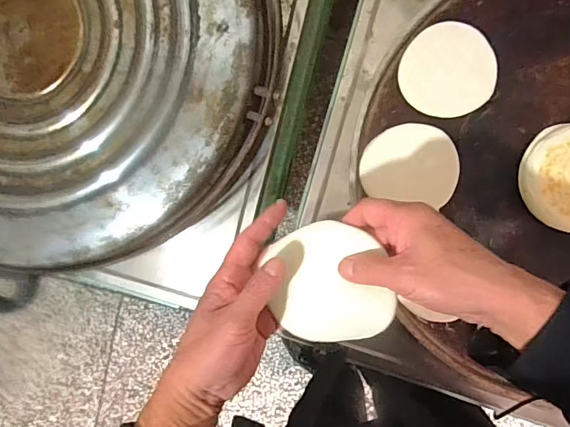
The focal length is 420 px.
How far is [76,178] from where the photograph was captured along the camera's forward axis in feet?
1.770

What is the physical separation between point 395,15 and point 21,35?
487 millimetres

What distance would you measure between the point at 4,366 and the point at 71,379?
0.285m

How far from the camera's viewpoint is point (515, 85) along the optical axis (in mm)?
505

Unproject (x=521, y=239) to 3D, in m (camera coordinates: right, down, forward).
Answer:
(0.297, 0.032, 0.512)

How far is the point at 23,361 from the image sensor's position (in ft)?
5.003

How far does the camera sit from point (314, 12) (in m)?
0.621

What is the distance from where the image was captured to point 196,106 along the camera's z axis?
0.504m

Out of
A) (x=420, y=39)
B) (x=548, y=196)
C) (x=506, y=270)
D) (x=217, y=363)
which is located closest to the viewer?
(x=506, y=270)

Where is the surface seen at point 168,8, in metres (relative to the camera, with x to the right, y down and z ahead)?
(-0.139, -0.246, 0.511)

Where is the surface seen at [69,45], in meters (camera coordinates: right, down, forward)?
(-0.267, -0.209, 0.534)

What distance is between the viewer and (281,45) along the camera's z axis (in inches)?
22.98

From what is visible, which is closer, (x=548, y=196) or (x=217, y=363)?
(x=217, y=363)

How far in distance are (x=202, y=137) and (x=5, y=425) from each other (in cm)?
162.2

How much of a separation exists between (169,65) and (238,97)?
0.094m

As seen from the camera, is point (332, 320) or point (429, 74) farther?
point (429, 74)

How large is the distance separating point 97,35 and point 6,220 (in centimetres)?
26.7

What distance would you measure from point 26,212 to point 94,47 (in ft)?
0.749

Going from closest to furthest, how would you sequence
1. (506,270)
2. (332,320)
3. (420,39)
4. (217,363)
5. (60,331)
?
(506,270)
(217,363)
(332,320)
(420,39)
(60,331)

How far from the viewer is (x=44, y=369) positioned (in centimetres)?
150.6

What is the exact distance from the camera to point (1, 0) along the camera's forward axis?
54.7 cm

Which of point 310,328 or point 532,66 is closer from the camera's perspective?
point 310,328

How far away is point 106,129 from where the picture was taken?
536 millimetres
